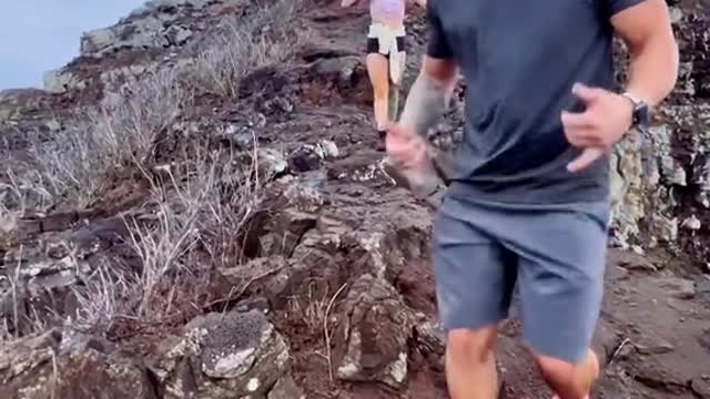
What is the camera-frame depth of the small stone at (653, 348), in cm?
479.7
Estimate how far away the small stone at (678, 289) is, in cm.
563.3
